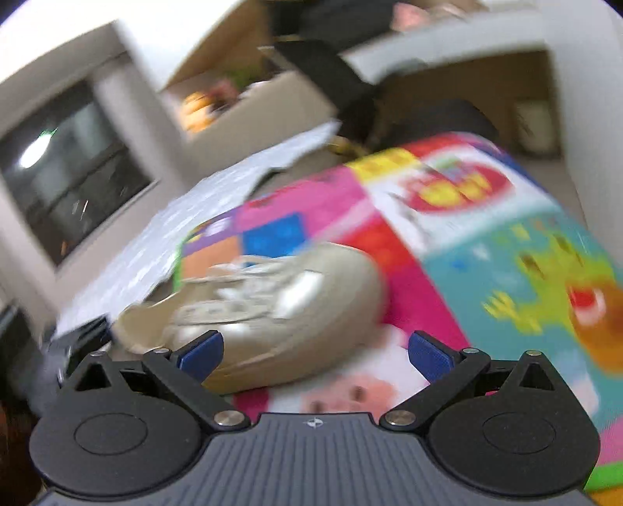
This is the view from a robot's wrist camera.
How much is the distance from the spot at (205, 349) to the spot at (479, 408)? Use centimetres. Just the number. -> 9.9
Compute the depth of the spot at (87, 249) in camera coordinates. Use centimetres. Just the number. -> 207.3
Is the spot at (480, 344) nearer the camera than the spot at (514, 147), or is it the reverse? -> spot at (480, 344)
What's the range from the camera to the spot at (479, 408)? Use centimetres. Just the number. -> 5.6
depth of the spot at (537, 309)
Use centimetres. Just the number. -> 15.5
